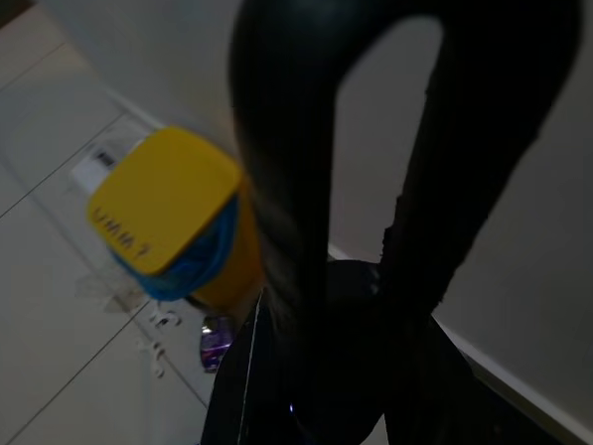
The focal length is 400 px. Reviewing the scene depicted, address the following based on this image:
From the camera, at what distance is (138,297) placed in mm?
869

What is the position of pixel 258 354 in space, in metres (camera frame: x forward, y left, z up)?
(0.071, 0.007, -0.023)

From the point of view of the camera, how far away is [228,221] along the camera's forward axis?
61.6cm

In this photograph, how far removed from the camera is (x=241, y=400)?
65 millimetres

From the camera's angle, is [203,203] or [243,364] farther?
[203,203]

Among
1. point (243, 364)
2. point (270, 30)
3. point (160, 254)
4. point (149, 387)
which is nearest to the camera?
point (270, 30)

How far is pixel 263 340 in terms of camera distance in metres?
0.074

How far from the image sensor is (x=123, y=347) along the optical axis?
82.6 centimetres

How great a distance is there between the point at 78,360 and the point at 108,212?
15.10 inches

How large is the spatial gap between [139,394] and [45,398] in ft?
0.686

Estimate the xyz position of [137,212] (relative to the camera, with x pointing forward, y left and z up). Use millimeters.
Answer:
(630, 250, 17)

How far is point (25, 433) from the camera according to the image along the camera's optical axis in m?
0.791

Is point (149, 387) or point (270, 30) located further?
point (149, 387)

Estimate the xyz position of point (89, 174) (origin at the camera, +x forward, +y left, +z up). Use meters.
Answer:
(0.958, 0.496, 0.116)

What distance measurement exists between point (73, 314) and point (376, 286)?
0.976 metres

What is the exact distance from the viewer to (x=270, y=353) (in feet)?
0.236

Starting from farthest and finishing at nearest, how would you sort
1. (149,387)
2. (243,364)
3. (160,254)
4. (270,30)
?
(149,387) > (160,254) > (243,364) > (270,30)

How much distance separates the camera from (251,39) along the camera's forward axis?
0.143 ft

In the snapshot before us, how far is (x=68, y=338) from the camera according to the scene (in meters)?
0.862

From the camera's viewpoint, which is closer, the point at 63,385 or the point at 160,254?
the point at 160,254

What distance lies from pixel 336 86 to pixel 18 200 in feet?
4.224

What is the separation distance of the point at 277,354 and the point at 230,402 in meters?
0.011

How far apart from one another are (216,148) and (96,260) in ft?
1.585
